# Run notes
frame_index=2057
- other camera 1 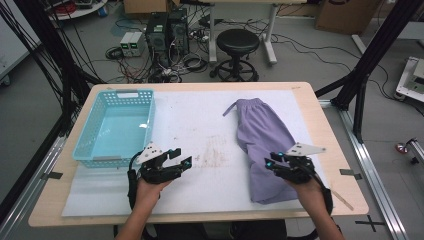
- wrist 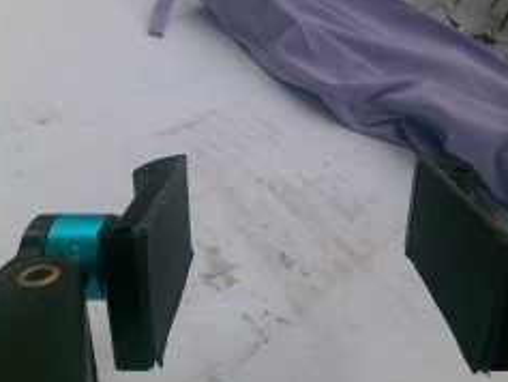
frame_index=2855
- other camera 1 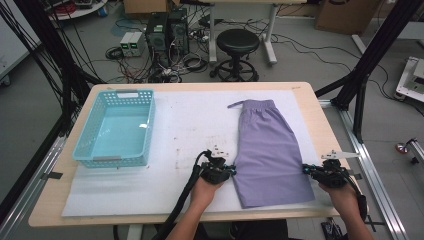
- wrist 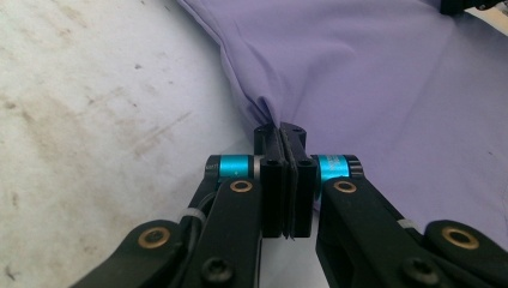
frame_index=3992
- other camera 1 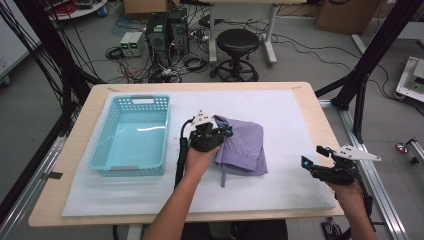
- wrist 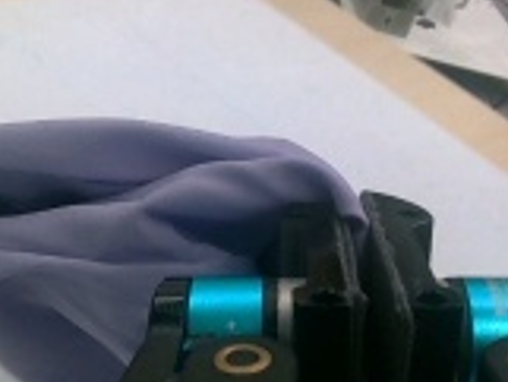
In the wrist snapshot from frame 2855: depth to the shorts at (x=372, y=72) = 0.16 m
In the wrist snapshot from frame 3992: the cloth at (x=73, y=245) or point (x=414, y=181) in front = the cloth at (x=73, y=245)
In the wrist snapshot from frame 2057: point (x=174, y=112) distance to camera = 0.27 m
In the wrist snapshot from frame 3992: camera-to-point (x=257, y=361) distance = 0.07 m
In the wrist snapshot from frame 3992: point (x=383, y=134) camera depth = 0.41 m
